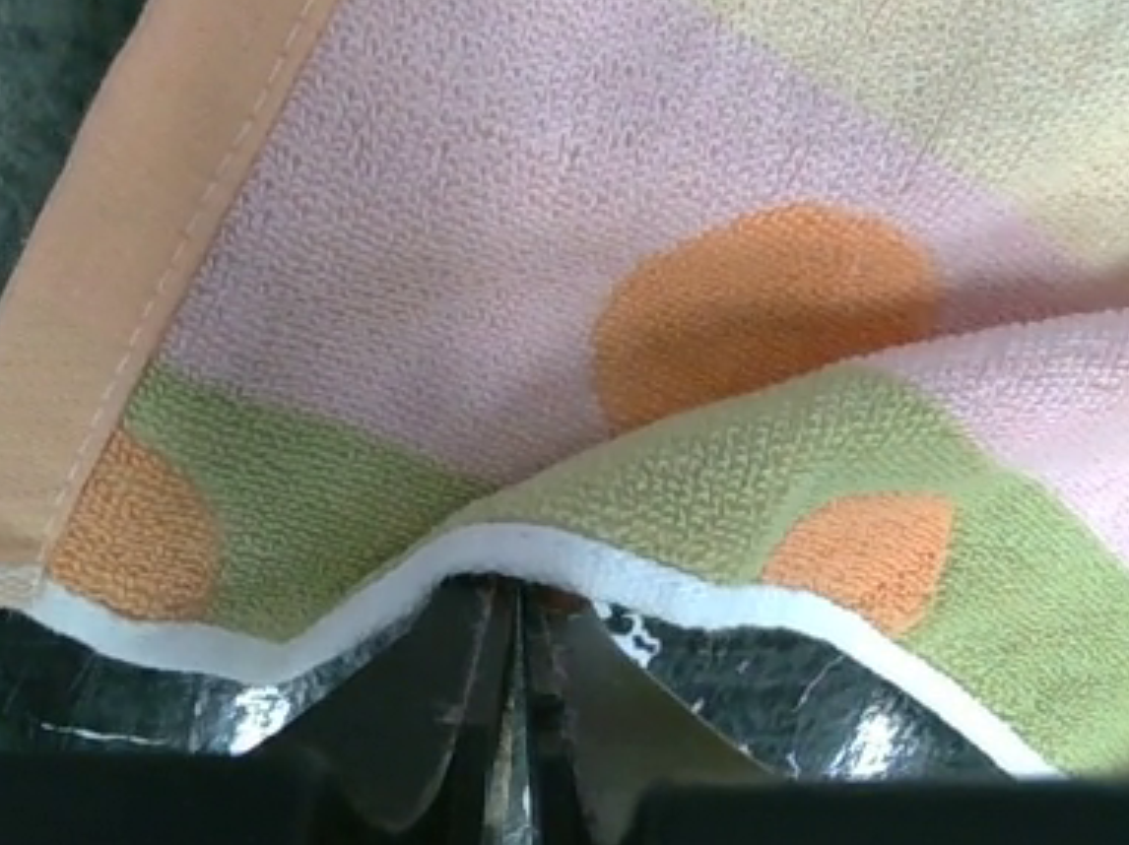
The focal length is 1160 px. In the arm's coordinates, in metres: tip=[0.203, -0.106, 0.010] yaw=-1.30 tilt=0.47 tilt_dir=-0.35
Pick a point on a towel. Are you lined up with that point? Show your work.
Towel: at (837, 175)
Where the gripper would land: (515, 579)
Error right in the image ≈ 0.037 m
Error up in the image ≈ 0.051 m
Image right, in the arm's axes = (cos(yaw), sin(yaw)) = (cos(-1.30), sin(-1.30)) = (0.267, -0.964)
Image up, in the arm's axes = (-sin(yaw), cos(yaw)) = (0.964, 0.267)
Move = error right × image right + error up × image up = 0.037 × (0.267, -0.964) + 0.051 × (0.964, 0.267) = (0.059, -0.022) m
New position = tip + move = (0.203, -0.106) + (0.059, -0.022) = (0.262, -0.128) m
Length of the move = √(0.059² + (-0.022)²) = 0.063 m
Lined up (within 0.02 m)? 0.063 ≥ 0.02, so no
